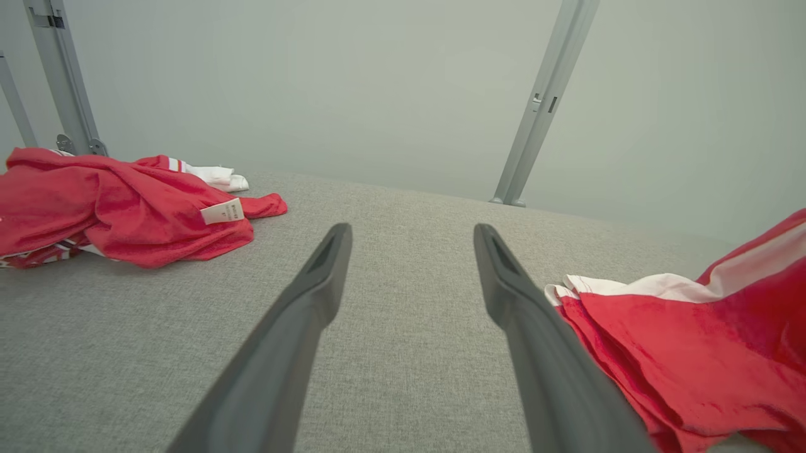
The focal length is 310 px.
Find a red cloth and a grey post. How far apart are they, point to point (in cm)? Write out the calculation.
Red cloth: at (133, 203), depth ≈ 23.0 cm
Grey post: at (555, 63), depth ≈ 64.1 cm
Gap in the image plane ≈ 61.3 cm
Depth gap = 64.1 - 23.0 = 41.1 cm
Distance = sqrt(gap in the image plane^2 + depth gap^2) = sqrt(61.3^2 + 41.1^2) = 73.8 cm
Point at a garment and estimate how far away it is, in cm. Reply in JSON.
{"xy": [695, 343], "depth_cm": 24.4}
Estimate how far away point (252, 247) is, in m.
0.28
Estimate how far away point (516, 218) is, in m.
0.43
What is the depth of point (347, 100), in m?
0.67
